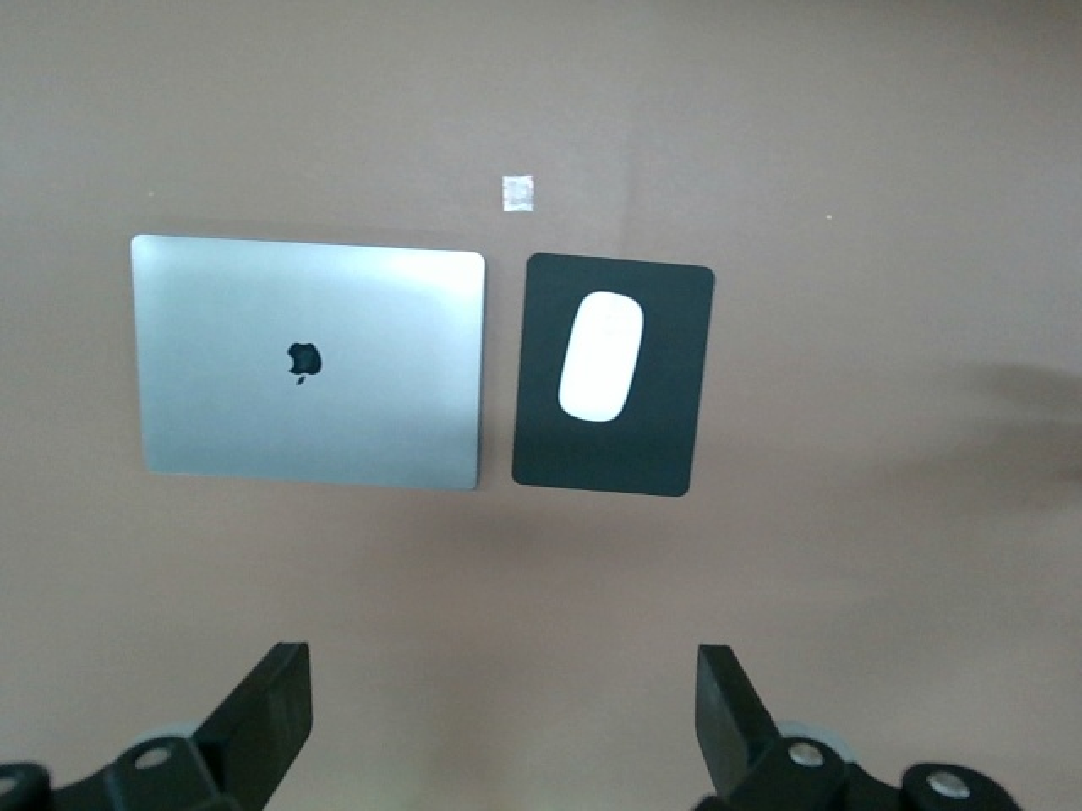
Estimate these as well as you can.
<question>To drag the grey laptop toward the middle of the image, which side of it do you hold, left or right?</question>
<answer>right</answer>
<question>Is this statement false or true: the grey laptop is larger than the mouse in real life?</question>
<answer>true</answer>
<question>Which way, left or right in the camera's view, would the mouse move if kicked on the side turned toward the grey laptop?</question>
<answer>right</answer>
